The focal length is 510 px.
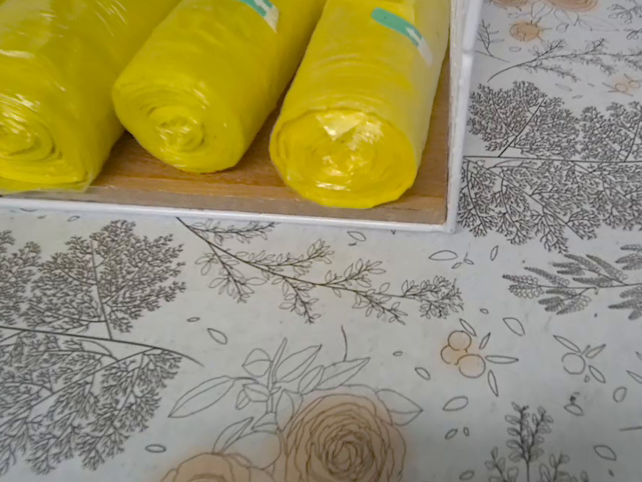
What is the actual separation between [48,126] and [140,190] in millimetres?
35

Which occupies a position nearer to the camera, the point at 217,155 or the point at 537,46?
the point at 217,155

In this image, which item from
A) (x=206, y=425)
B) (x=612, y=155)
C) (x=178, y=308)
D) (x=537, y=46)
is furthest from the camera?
(x=537, y=46)

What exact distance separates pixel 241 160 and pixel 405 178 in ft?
0.245

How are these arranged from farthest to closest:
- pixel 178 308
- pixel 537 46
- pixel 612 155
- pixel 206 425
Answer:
pixel 537 46 > pixel 612 155 > pixel 178 308 > pixel 206 425

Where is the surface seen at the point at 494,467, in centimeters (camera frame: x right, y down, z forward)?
(5.4, 6.6, 14.9)

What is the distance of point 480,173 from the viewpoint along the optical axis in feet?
0.729

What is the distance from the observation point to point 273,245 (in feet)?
0.691

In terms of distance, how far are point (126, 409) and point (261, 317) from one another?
0.048m

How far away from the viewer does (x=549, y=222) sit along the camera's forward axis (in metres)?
0.201

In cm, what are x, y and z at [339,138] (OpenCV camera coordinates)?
(0.8, -3.2, 17.5)

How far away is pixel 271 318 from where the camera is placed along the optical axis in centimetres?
19.1

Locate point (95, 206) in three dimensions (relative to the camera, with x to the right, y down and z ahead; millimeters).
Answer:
(-85, -13, 228)

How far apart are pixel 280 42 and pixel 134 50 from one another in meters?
0.055

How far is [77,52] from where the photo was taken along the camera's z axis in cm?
20.2

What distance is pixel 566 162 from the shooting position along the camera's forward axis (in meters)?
0.221

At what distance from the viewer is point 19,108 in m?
0.195

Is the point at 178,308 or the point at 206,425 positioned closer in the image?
the point at 206,425

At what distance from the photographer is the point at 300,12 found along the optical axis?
22.1 centimetres

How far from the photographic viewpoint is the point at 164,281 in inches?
8.11

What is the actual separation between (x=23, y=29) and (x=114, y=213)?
0.215 feet

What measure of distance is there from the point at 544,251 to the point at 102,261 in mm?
171

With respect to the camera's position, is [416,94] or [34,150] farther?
[34,150]
